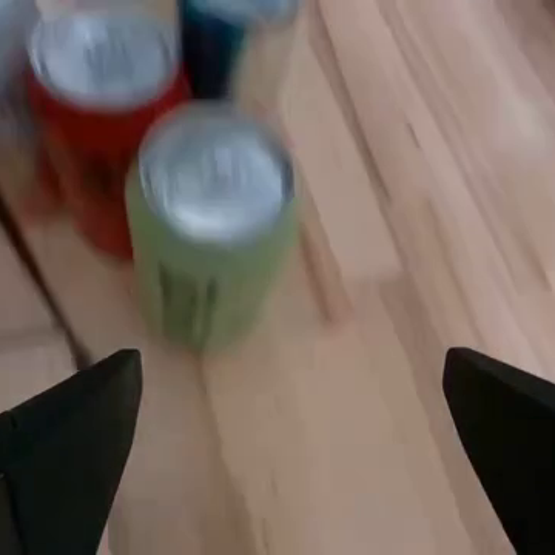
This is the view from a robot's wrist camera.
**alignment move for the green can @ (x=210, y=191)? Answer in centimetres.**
left 2.5, up 2.5

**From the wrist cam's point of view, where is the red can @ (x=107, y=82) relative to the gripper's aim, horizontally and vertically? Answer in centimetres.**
left 6.5, up 6.0

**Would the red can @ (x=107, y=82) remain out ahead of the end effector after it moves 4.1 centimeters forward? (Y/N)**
Y.

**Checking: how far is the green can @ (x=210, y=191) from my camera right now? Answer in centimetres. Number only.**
16.8

